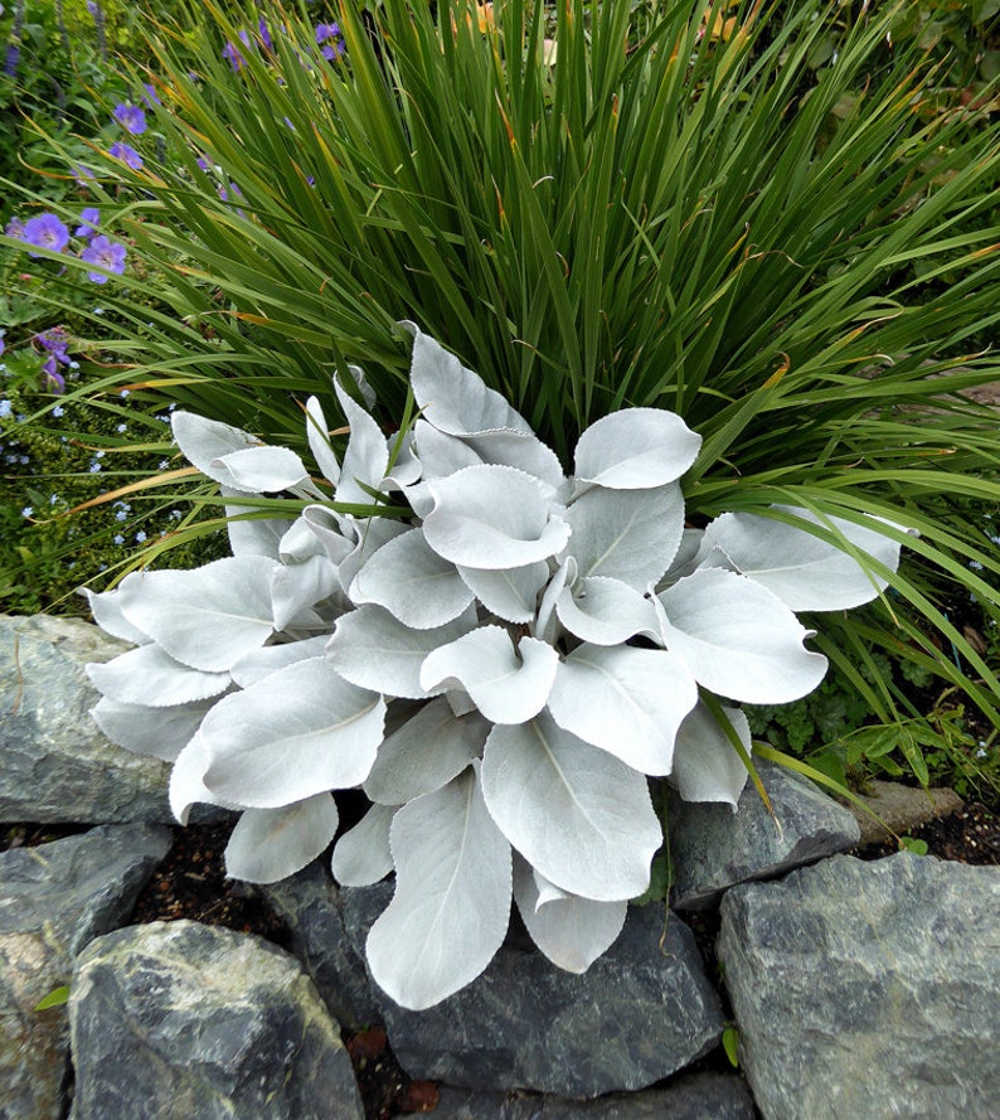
how far away is the gray stone at [557, 1012] from the camera in this shot
Reply in plain English. Answer: The gray stone at [557, 1012] sits about 33.9 inches away.
The gray stone at [557, 1012] and the spot at pixel [755, 890]: distance? Reply in plain English. Answer: That's roughly 6.5 inches.
What distance separates the white plant rosette at [467, 664] from the large silvery white leaf at [442, 896]? Reply in plain English. Answer: roughly 6.3 inches
What's the camera's distance to the spot at pixel [514, 817]? Reply in plain English. Answer: It's about 31.4 inches away.
Camera distance of the large silvery white leaf at [442, 896]? Reply in plain English. Answer: 32.6 inches.
